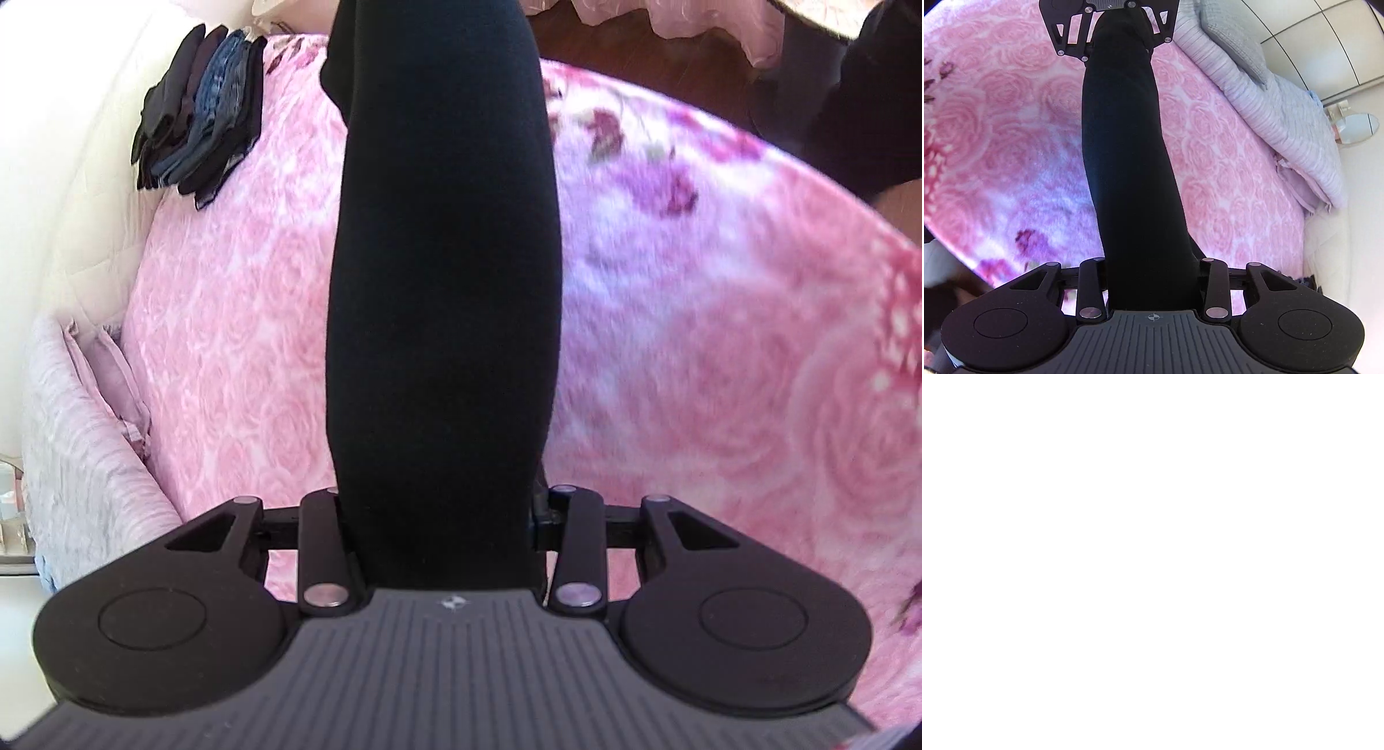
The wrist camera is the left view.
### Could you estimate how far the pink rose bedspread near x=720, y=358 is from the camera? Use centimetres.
23.6 centimetres

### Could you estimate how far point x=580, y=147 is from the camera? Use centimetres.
29.6 centimetres

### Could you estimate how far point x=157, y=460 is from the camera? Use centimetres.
72.9 centimetres

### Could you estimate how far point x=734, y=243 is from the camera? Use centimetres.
23.1 centimetres

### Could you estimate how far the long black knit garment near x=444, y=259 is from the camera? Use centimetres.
7.8 centimetres

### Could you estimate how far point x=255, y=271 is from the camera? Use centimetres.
54.0 centimetres

